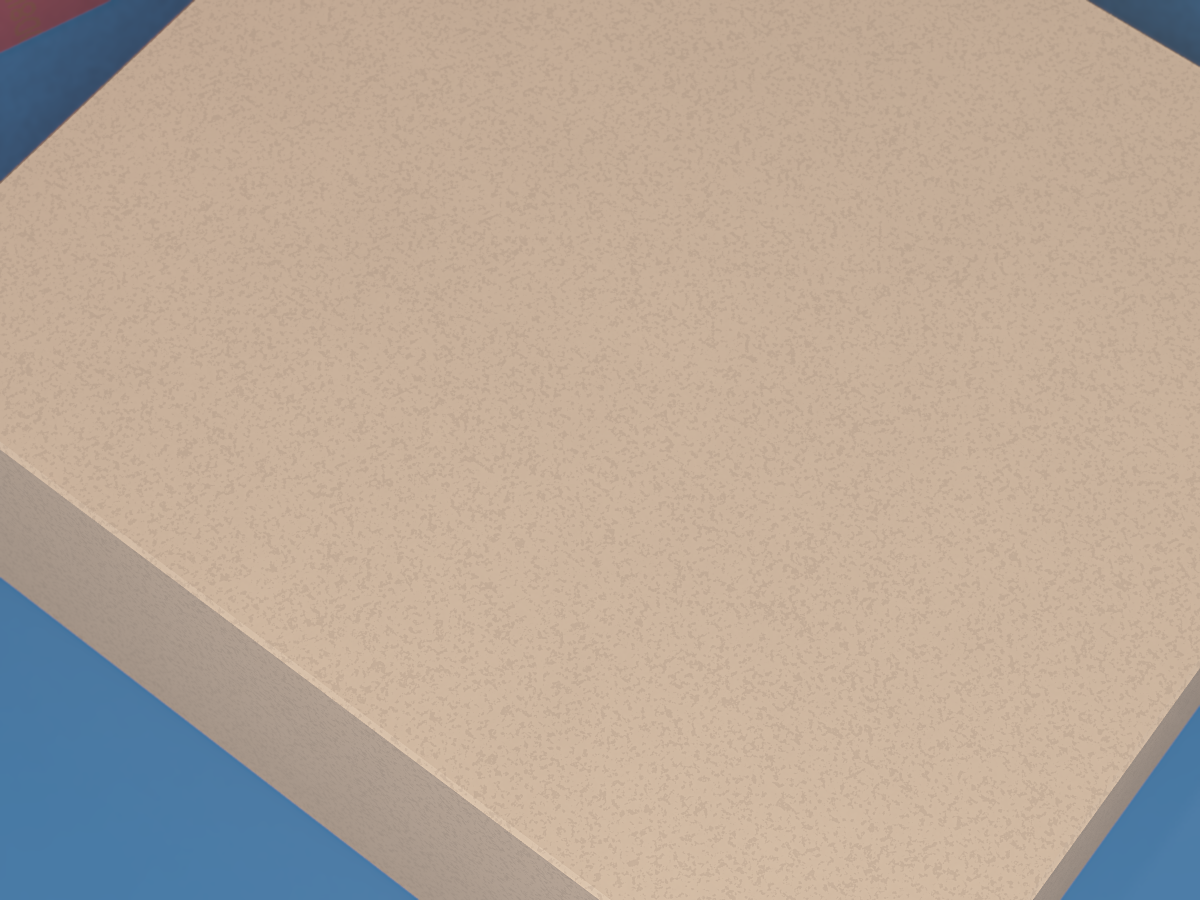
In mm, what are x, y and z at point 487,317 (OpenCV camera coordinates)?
(-18, -21, 413)

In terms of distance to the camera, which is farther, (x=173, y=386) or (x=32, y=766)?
(x=32, y=766)

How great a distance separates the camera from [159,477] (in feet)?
1.308

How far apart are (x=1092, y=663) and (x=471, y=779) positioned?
9.5 centimetres

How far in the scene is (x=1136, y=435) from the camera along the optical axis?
404mm

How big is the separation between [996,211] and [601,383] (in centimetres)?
7.3

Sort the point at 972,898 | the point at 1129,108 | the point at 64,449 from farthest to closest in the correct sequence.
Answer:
the point at 1129,108 > the point at 64,449 > the point at 972,898

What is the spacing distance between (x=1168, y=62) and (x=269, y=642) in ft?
0.597

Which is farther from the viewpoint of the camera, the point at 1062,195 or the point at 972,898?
the point at 1062,195

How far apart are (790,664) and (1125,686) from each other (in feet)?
0.164

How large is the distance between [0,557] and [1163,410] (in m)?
0.205

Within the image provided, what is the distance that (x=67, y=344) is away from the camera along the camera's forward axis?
0.410 m

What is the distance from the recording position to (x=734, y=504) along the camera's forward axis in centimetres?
39.8

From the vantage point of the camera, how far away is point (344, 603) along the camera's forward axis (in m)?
0.389

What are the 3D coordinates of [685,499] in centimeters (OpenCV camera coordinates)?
(1.3, 0.8, 39.8)

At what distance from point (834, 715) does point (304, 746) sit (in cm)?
9.0

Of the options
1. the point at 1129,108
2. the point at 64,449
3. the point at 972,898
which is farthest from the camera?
the point at 1129,108

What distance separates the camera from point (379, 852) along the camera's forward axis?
0.438 metres

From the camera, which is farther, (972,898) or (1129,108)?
(1129,108)

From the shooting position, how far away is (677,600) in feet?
1.279

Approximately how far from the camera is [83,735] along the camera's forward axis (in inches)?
18.07

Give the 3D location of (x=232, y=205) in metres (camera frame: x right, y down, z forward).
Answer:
(-0.060, -0.040, 0.422)

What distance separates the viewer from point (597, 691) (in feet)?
1.256
